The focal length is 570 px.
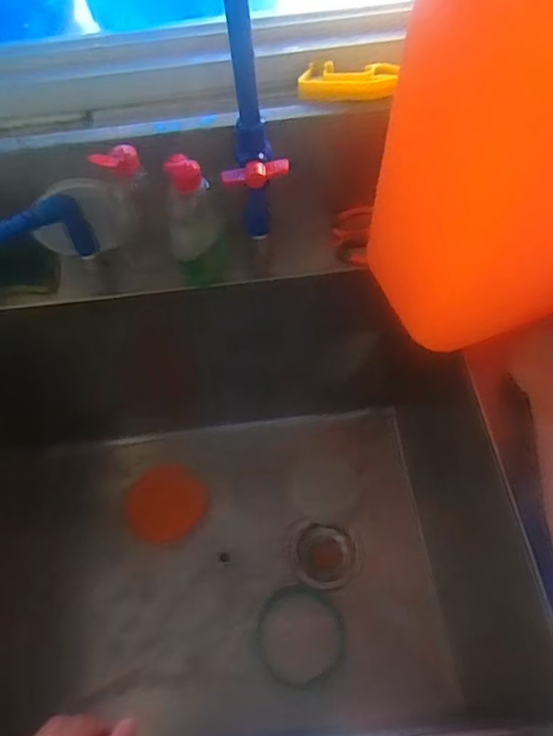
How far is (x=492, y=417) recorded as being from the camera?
1.948 ft

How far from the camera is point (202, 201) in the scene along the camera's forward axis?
0.594m

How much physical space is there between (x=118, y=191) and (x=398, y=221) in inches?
11.82

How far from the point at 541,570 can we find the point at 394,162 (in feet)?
1.348

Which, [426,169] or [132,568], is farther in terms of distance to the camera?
[132,568]

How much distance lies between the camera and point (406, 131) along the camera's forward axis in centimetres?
48.0

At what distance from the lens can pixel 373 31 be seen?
2.053 ft

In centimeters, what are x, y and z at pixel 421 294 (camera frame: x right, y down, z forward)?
(14.5, -7.4, 57.6)

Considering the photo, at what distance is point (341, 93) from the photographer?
0.601 metres

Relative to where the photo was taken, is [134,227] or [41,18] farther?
[41,18]

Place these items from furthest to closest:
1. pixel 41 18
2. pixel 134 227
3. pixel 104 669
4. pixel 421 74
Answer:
pixel 104 669 > pixel 41 18 > pixel 134 227 > pixel 421 74

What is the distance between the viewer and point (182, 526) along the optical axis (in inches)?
35.84

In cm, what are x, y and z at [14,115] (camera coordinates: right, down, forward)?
(-30.9, -29.8, 66.1)

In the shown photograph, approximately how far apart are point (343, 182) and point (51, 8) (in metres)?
0.446

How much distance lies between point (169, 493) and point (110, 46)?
629mm

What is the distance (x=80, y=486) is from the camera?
39.37 inches

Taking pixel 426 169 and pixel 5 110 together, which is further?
pixel 5 110

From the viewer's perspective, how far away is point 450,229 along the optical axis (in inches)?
21.07

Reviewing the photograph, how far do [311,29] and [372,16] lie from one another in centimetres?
6.8

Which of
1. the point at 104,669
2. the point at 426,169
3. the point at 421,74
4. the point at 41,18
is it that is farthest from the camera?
the point at 104,669

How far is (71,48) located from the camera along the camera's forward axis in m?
0.636

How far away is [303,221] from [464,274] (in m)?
0.264

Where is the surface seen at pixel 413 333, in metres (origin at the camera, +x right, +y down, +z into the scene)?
(0.142, -0.036, 0.596)
